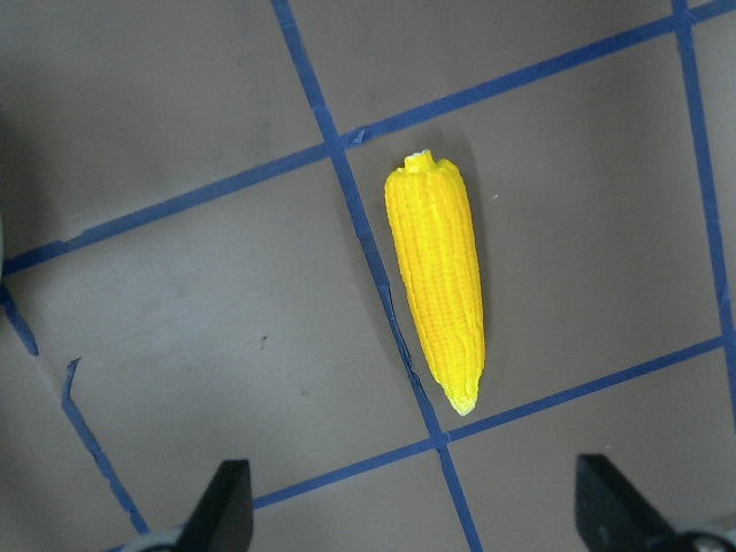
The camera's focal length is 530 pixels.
* **camera range to the cob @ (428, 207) (cm):** 31.9
* **the cob L/R of the gripper:** right
* **fingers-to-cob vertical offset, tool frame (cm; use signs: + is down):** -8.3
